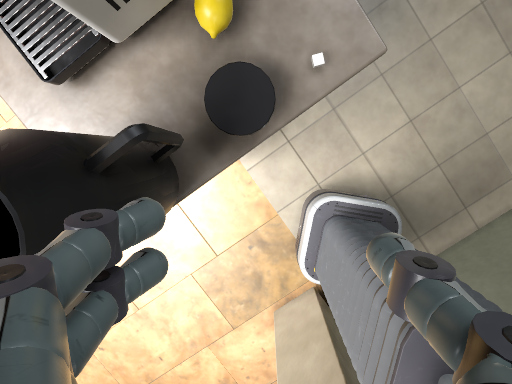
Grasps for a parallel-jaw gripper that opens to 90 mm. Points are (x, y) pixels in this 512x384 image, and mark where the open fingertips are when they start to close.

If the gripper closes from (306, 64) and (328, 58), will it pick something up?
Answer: Yes

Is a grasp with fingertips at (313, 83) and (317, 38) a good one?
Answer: Yes

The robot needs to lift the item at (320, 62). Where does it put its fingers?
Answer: [[304, 64], [331, 57]]

